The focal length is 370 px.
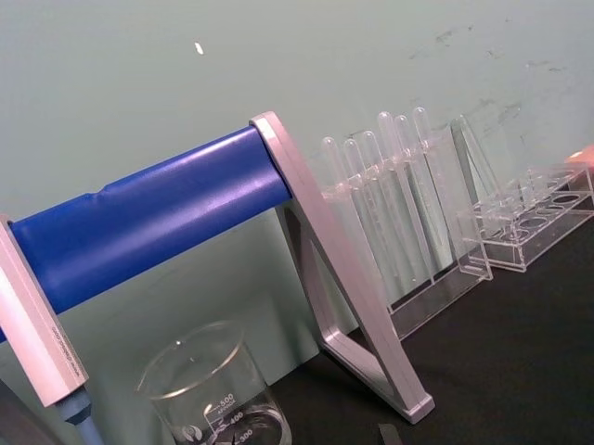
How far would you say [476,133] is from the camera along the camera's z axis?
587 millimetres

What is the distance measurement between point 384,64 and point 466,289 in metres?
0.328

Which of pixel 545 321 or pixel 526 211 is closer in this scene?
pixel 545 321

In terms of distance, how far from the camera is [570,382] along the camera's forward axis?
0.322 metres

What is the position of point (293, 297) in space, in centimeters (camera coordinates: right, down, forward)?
(-0.6, 10.6, 48.5)

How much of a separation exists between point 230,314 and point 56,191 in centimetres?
23.8

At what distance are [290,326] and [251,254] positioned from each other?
0.377ft

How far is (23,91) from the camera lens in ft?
1.200

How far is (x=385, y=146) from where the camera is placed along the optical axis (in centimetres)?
50.3

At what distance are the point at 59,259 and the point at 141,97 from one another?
9.10 inches

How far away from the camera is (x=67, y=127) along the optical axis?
15.08 inches

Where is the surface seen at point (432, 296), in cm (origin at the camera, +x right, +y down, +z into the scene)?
(18.0, 10.6, 48.8)

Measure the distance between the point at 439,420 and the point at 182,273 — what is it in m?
0.305

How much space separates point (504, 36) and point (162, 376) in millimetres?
691

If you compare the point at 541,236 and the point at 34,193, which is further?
the point at 541,236

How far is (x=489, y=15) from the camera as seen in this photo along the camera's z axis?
1.880 ft

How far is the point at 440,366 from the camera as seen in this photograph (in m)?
0.383

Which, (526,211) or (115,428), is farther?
(526,211)

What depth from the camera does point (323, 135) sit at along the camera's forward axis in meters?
0.491

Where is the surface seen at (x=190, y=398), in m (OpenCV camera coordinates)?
(-0.090, 0.151, 0.302)

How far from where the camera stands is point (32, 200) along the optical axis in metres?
0.376
